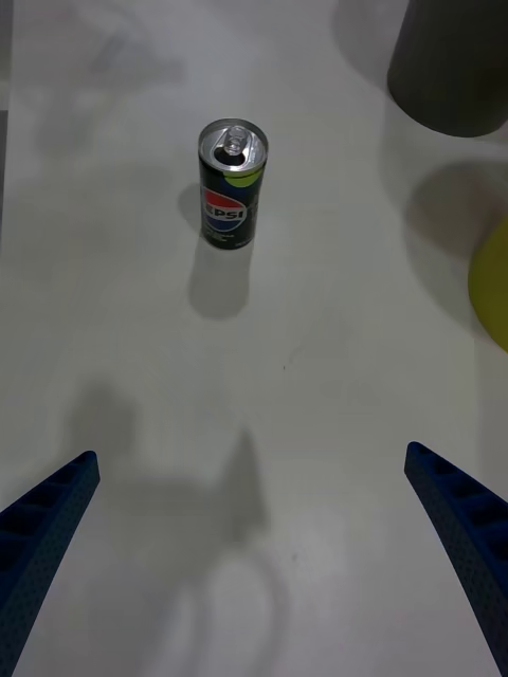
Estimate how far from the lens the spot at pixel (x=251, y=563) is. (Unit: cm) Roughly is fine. Approximately 29cm.
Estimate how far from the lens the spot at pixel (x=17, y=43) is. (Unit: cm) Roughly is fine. Approximately 45cm.
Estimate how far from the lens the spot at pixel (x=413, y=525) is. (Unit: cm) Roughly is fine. Approximately 31cm.
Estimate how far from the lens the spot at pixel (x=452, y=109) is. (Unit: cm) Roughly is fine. Approximately 44cm.
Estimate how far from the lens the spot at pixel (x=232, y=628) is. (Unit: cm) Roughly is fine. Approximately 27cm.
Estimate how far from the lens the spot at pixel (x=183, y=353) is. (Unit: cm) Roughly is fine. Approximately 34cm.
